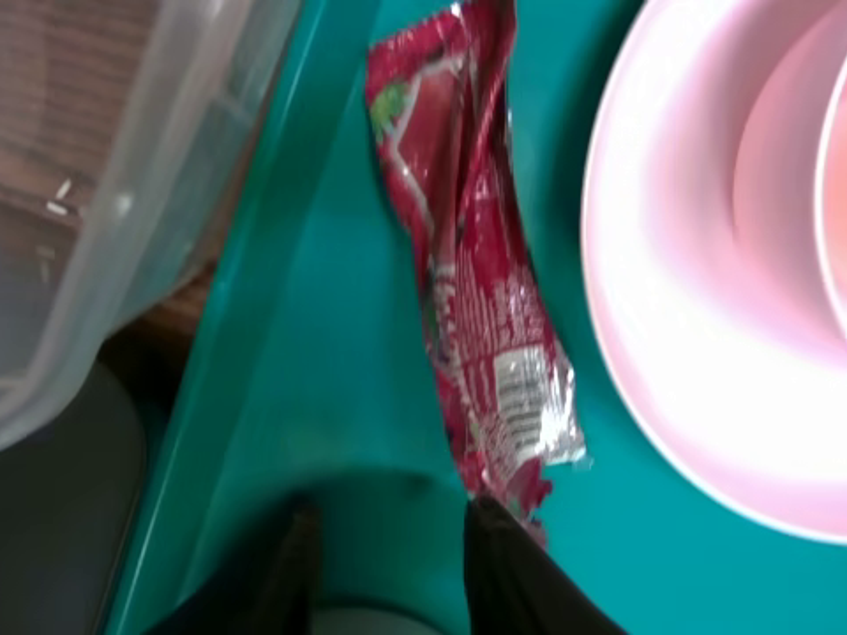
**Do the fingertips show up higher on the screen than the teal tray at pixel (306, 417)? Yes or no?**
no

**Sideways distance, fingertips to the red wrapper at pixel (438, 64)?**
right: 1.2 cm

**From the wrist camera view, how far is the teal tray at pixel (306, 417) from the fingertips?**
8.1 cm

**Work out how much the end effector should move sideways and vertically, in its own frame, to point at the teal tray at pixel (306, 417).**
left: 2.6 cm, down: 2.9 cm

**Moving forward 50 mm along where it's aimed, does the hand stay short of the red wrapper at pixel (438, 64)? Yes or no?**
yes

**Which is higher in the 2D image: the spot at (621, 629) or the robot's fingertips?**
the robot's fingertips

